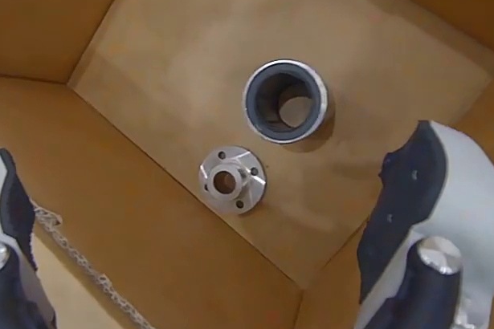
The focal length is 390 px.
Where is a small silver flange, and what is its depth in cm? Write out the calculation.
Pixel: (233, 180)
Edges: (208, 155), (256, 203)
Size in the image = sqrt((256 - 208)^2 + (203 - 155)^2) = 68 px
Physical size ≈ 5.4 cm
Depth = focal length * physical size / size in the image = 390 * 5.4 / 68 = 31.0 cm
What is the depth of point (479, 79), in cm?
24.9
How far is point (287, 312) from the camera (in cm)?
26.0
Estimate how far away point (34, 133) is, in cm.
26.5
